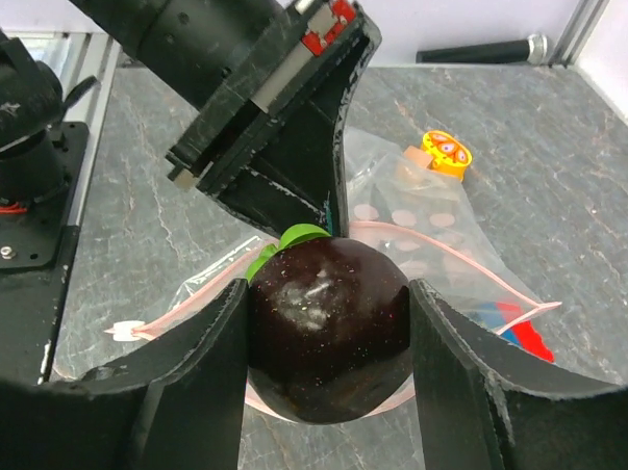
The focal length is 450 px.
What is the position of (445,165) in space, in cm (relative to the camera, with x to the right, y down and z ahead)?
(14.5, -7.6, 48.9)

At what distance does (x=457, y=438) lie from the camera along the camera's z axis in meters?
0.089

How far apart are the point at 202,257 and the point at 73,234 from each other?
0.398 feet

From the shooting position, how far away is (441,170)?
1.612 ft

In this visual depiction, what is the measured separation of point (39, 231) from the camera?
415 millimetres

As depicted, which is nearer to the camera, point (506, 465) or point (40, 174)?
point (506, 465)

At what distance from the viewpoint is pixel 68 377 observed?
343mm

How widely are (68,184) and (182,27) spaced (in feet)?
1.137

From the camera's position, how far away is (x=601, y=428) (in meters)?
0.045

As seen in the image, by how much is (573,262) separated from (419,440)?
25.6 cm

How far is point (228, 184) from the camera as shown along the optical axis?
0.197 meters

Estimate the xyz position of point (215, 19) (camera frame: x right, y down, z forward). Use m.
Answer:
(-0.036, -0.079, 0.166)

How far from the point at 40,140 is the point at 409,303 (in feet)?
1.265

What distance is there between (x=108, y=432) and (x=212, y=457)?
0.158ft

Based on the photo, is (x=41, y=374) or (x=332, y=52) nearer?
(x=332, y=52)

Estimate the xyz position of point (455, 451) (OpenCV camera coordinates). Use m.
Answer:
(0.029, 0.044, 0.090)

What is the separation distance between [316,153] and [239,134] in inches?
1.35

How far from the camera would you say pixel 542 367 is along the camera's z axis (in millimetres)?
75

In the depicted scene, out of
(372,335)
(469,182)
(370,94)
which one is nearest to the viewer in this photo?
(372,335)

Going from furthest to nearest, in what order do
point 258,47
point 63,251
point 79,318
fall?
point 63,251
point 79,318
point 258,47

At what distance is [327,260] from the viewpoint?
0.141 metres

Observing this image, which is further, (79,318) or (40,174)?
(40,174)

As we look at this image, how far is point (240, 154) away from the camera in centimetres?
18.8
